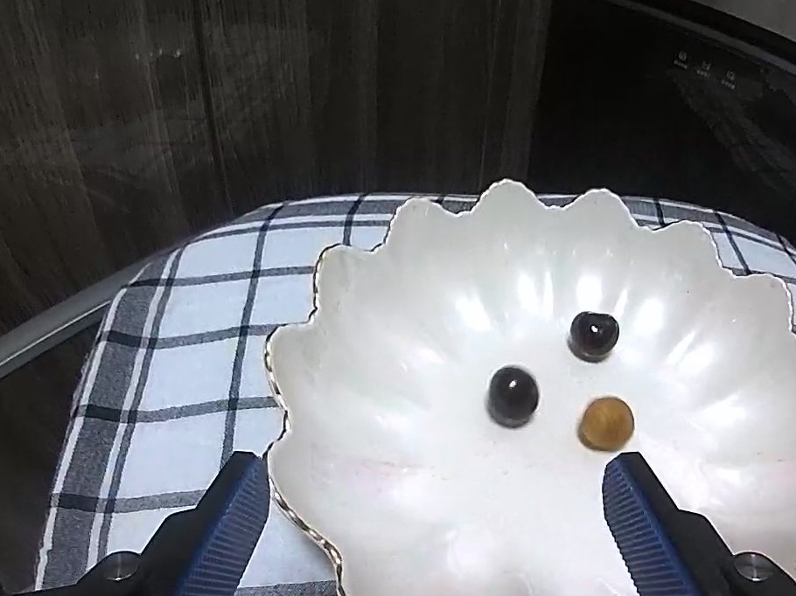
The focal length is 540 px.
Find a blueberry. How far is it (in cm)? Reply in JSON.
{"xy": [512, 400], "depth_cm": 26.1}
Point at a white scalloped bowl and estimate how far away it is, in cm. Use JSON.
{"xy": [464, 534], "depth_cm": 22.7}
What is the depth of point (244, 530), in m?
0.096
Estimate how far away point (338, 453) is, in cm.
22.8
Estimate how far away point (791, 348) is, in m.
0.254
